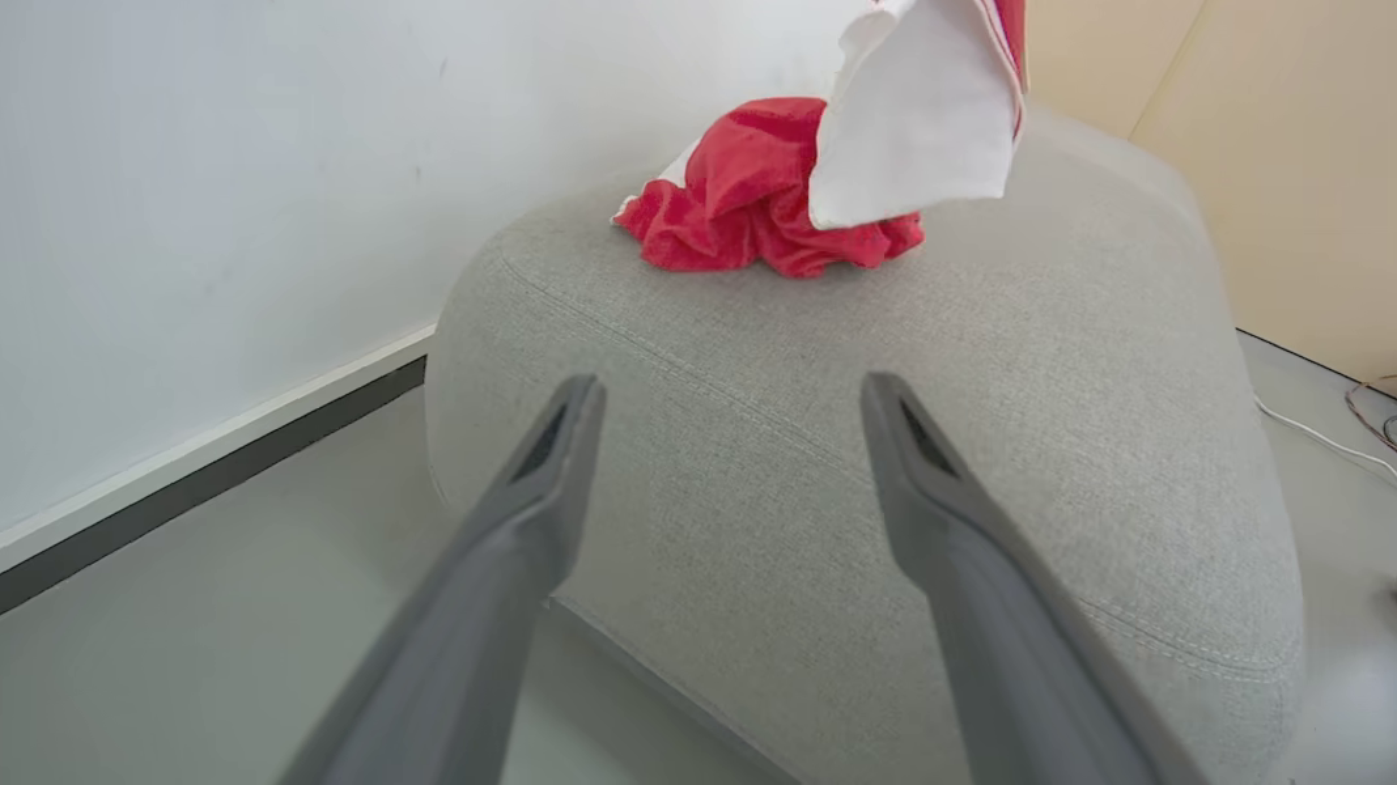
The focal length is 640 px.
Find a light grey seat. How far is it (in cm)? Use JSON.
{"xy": [1045, 318], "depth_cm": 42.4}
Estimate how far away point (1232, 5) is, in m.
1.243
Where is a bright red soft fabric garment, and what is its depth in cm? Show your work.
Location: (713, 220)
Endpoints: (700, 140), (814, 276)
Size in the image = √((814 - 700)² + (276 - 140)²) = 177 px
Actual size ≈ 10.9 cm
Distance from the camera = focal length · actual size / size in the image = 640 · 10.9 / 177 = 39.4 cm
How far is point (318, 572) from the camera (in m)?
0.535
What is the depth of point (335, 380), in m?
0.628
